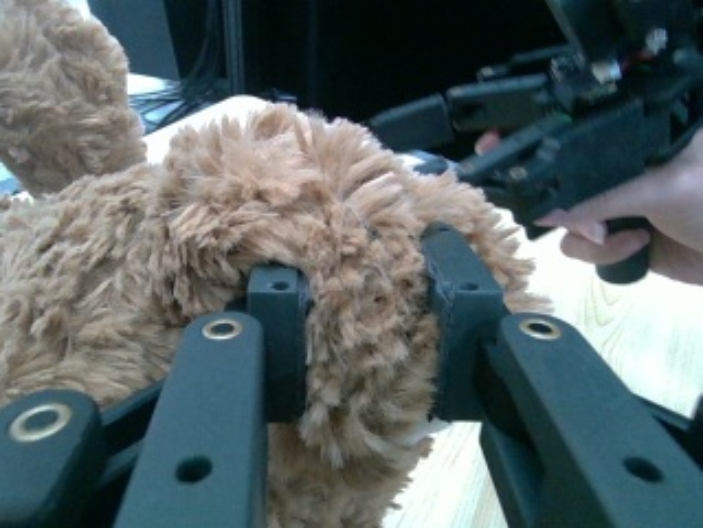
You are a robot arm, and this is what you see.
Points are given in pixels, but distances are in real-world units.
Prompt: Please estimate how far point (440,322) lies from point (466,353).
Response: roughly 0.7 centimeters

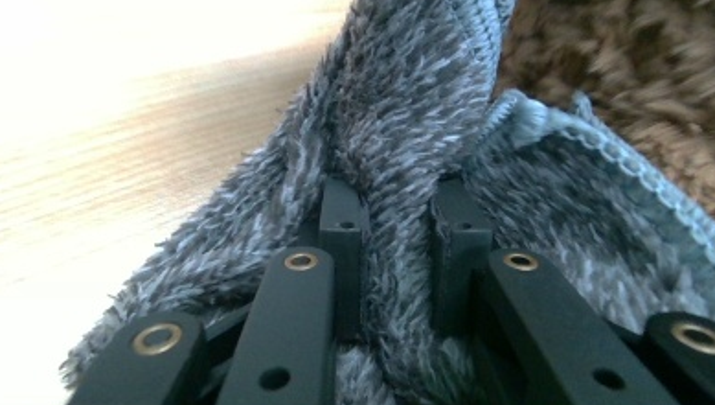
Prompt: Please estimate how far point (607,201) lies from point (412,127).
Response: roughly 5.0 centimeters

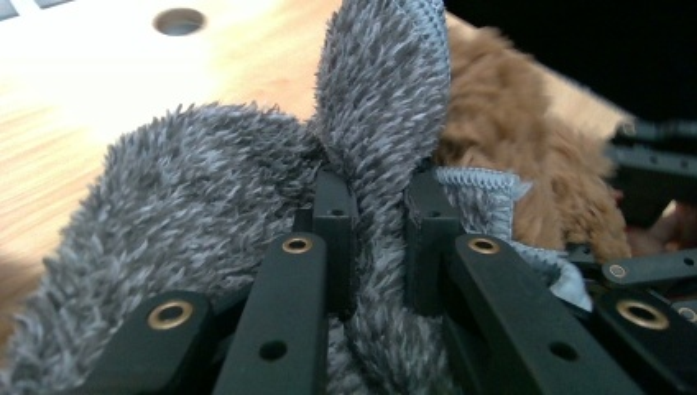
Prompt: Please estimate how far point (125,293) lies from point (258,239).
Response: roughly 3.6 centimeters

